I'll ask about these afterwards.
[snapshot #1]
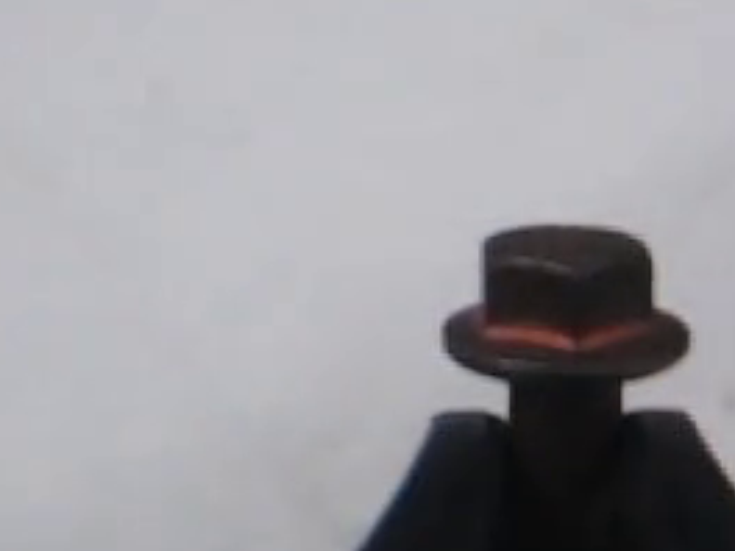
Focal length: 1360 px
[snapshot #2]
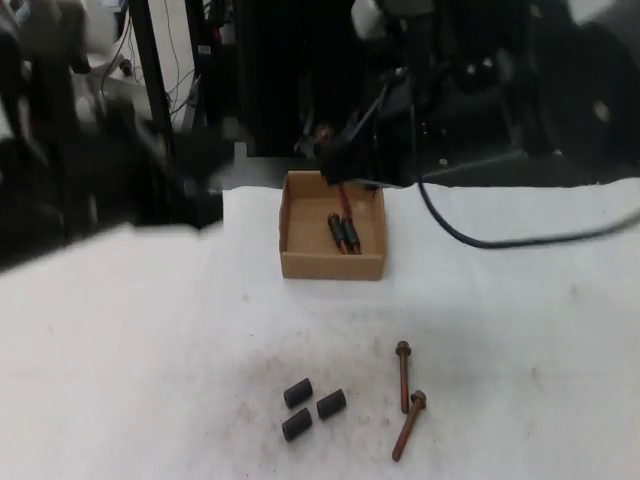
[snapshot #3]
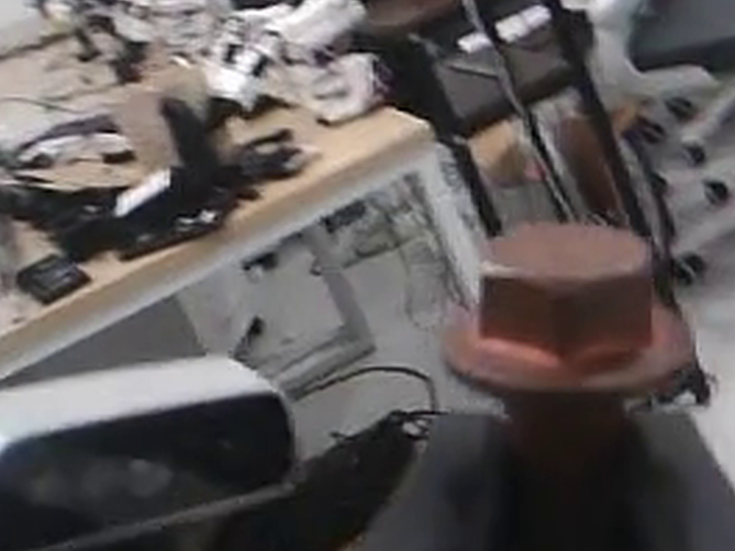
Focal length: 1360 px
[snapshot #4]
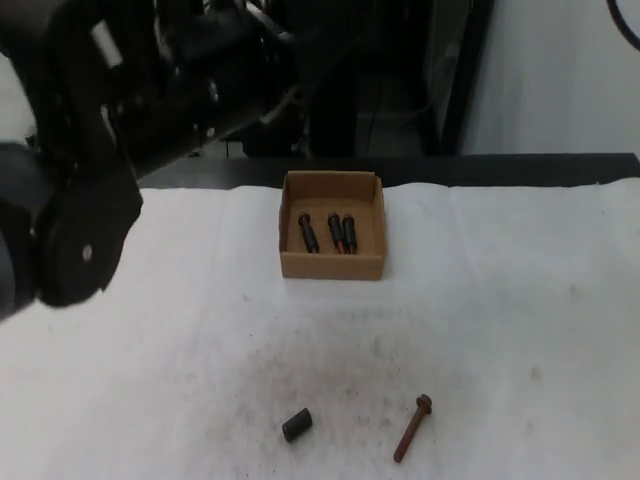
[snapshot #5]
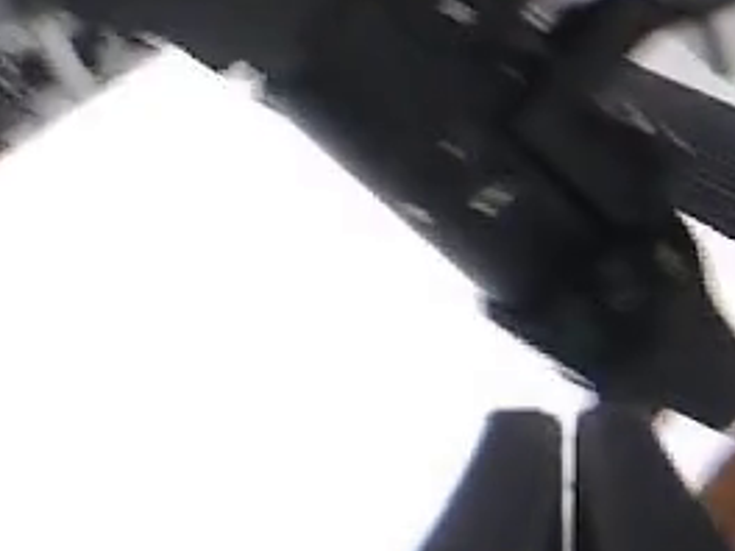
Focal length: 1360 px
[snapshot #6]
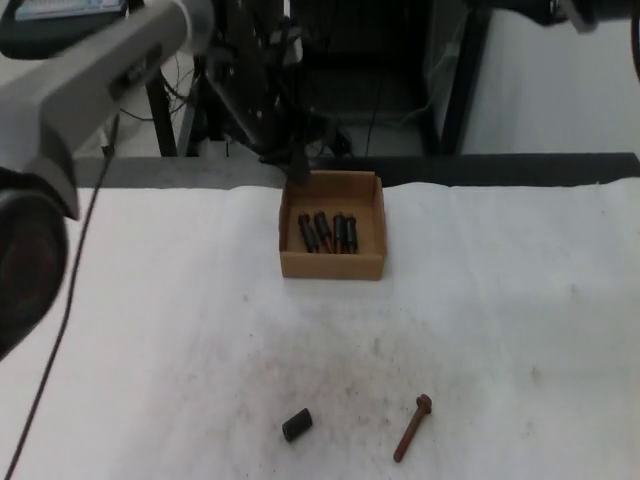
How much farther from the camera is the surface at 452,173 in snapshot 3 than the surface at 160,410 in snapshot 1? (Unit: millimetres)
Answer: 1622 millimeters
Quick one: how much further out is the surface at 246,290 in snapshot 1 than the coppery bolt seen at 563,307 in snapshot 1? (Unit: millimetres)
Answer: 377 millimeters
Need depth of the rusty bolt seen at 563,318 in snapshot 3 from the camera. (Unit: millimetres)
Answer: 109 millimeters
